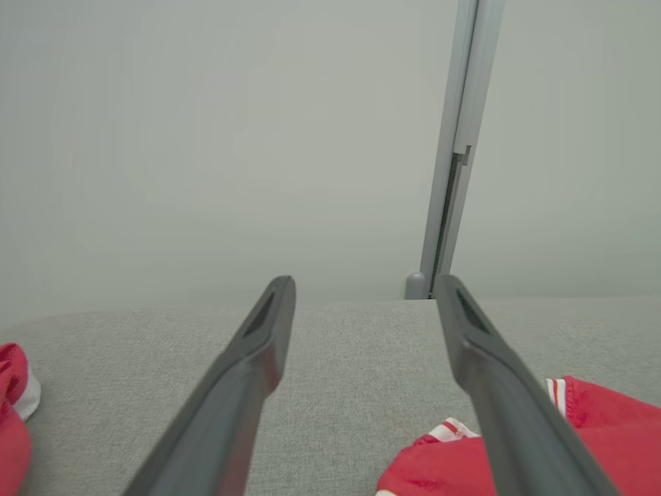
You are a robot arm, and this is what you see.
[INFO] front-most of the spot at pixel x=340, y=22, the spot at pixel x=467, y=313: the spot at pixel x=467, y=313
[INFO] the spot at pixel x=517, y=57 depth (from camera): 21.3 inches
[INFO] the spot at pixel x=313, y=153 camera range: 24.6 inches
